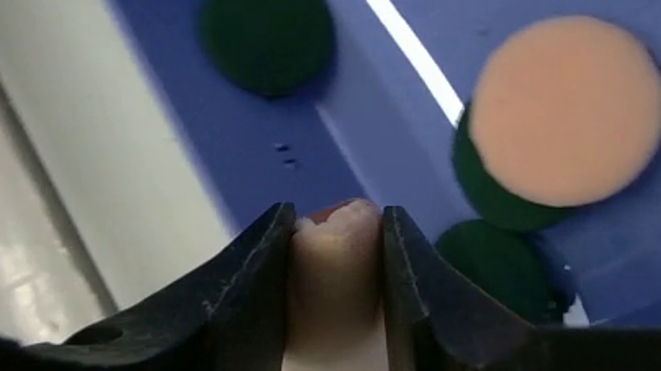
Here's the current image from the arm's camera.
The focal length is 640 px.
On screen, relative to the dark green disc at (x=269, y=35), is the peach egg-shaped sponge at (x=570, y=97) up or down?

down

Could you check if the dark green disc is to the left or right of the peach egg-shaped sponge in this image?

left

